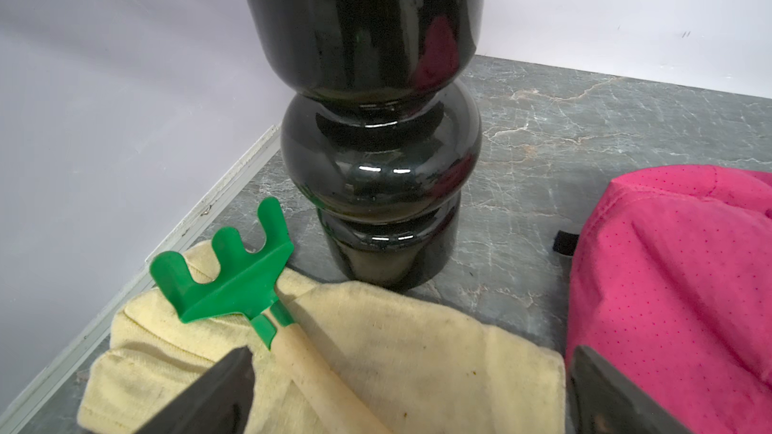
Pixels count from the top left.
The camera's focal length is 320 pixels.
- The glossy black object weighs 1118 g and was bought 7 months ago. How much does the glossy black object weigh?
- 1118 g
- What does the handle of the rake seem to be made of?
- The handle looks like it is made of wood.
- In the image from the wrist camera, what shift lines the gripper up on the cream cloth at 463,377?
- 1.2 inches to the right; 2.9 inches down
- how much further does the gripper need to advance to be level with the green toy rake at 235,268
- 3.8 inches
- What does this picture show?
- It shows a green toy rake on a cream cloth, with a shiny black rounded object behind it and a pink fabric item to the right.
- What's the camera's distance to the cream cloth at 463,377?
- 6.6 inches
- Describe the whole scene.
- A green toy rake with a pale handle lies on a folded cream cloth, in front of a glossy black rounded object. A bright pink fabric item sits on the right, and the grey, marble-patterned surface is bordered by pale walls. Two dark, blurry gripper fingers show at the bottom edge.
